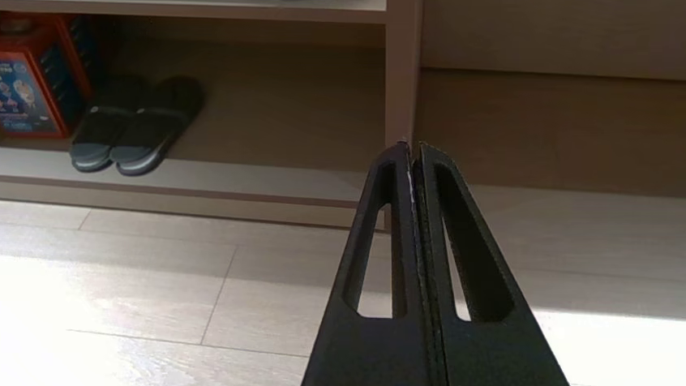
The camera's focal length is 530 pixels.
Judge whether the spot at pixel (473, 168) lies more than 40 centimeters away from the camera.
Yes.

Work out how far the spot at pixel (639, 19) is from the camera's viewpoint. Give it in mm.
Approximately 1115 millimeters.

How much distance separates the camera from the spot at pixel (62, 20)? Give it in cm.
Roughly 102.3 centimeters.

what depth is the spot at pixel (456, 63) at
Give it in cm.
About 126.9 centimeters.

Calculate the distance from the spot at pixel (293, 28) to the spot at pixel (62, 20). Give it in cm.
Straight line: 47.2 centimeters.

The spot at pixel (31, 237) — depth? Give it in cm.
The camera is 99.4 centimeters from the spot at pixel (31, 237).

